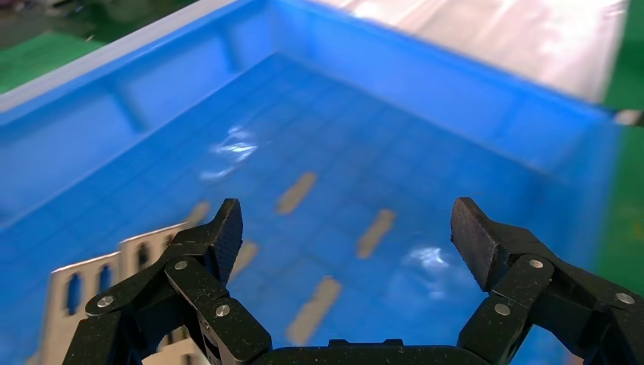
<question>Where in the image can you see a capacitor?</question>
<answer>Not in this picture</answer>
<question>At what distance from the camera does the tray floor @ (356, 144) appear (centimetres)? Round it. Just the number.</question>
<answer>33</answer>
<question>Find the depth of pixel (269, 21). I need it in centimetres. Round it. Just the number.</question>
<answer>41</answer>
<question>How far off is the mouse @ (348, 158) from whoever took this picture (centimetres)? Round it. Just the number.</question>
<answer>Not found</answer>
